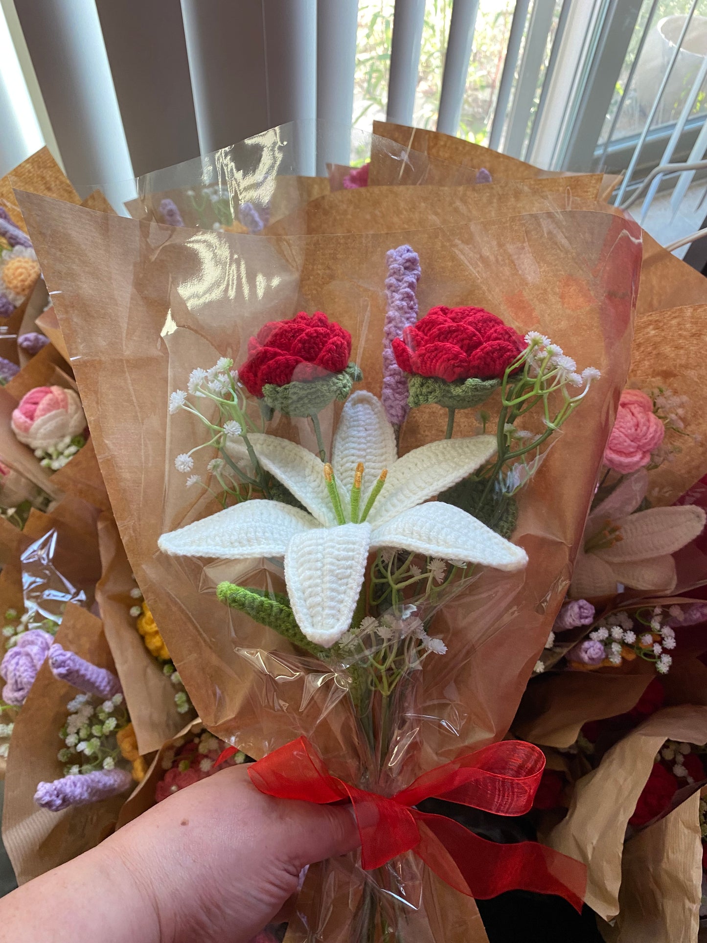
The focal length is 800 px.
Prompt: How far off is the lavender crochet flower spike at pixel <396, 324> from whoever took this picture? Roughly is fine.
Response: 39 cm

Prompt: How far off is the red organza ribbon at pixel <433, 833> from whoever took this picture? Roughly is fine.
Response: 43 cm

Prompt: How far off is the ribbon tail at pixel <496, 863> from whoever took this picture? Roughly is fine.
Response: 43 cm

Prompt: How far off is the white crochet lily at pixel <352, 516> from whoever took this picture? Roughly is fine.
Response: 36 cm

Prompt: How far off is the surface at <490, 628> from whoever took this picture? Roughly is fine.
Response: 38 cm

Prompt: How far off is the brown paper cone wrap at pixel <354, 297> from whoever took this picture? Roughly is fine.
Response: 42 cm

